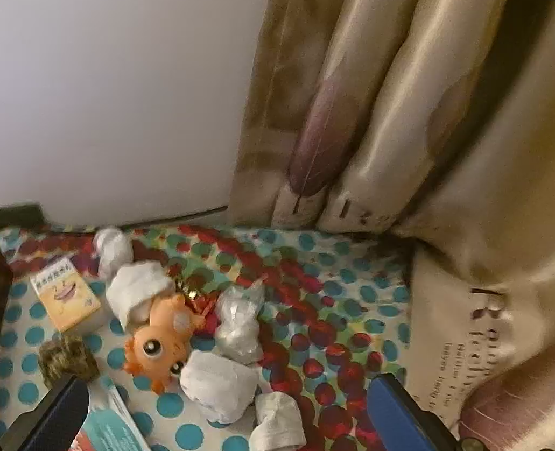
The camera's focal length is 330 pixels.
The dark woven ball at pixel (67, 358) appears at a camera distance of 8.2 inches.
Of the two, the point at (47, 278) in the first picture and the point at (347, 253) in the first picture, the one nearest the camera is the point at (47, 278) in the first picture.
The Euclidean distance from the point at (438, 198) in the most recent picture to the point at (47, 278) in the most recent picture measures 16.1 inches.
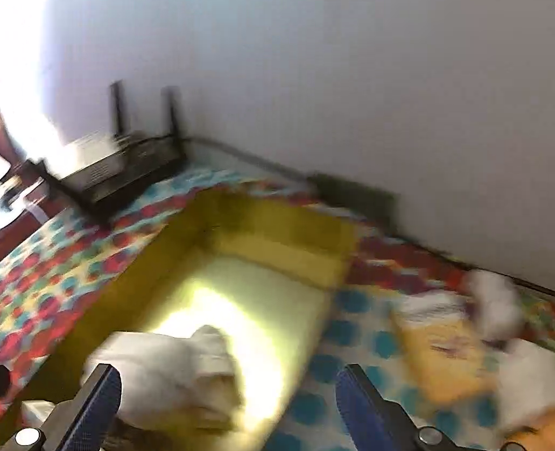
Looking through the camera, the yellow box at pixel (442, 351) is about 7.4 inches away.
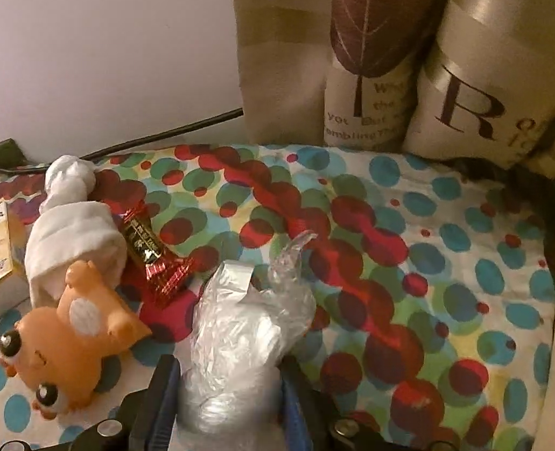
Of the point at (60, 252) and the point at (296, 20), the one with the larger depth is the point at (296, 20).
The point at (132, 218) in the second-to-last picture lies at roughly 13.7 inches from the camera.
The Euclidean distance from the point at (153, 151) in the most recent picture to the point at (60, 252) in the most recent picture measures 5.4 inches.
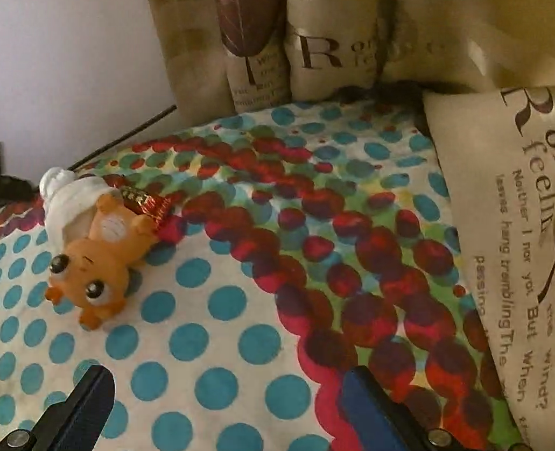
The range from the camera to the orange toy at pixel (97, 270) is 7.0 inches.
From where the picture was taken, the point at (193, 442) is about 5.4 inches away.
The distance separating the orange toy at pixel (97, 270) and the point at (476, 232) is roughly 9.7 inches.
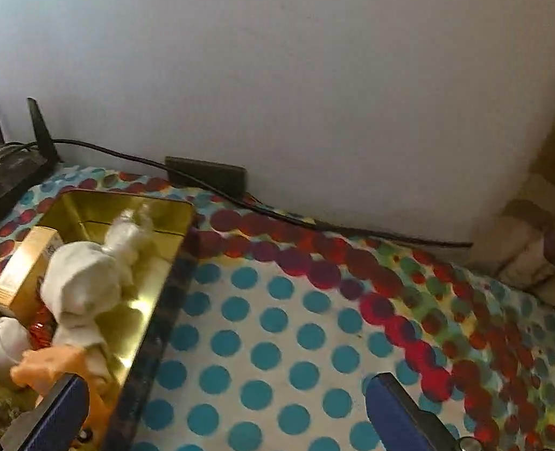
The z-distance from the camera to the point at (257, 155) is 13.7 inches.
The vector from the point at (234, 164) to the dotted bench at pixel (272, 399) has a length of 9.7 inches.
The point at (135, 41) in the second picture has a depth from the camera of 13.4 inches.
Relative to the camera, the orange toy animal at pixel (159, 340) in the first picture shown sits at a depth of 9.5 inches.
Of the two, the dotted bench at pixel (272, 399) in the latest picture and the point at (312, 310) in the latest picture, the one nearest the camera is the dotted bench at pixel (272, 399) in the latest picture.
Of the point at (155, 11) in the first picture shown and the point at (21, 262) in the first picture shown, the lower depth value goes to the point at (155, 11) in the first picture shown.
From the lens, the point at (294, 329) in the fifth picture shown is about 10.6 inches away.
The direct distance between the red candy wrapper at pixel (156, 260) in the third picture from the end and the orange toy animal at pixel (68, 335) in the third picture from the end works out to 2.6 inches.
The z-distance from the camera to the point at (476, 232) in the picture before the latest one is 7.6 inches.
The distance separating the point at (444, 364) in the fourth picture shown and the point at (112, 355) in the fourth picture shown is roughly 7.8 inches.
